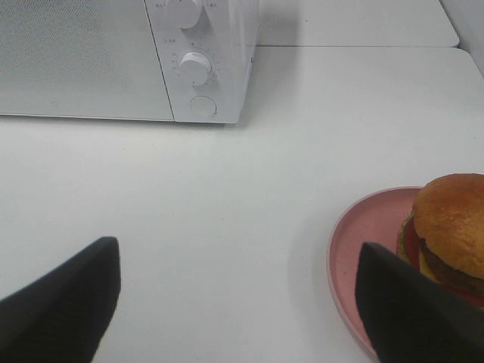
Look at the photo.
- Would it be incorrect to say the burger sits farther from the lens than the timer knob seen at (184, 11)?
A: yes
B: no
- A
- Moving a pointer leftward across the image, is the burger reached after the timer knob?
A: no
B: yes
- A
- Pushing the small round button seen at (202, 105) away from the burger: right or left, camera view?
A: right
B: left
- B
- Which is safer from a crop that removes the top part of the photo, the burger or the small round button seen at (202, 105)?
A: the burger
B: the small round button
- A
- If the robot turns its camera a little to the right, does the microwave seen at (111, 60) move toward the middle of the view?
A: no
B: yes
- A
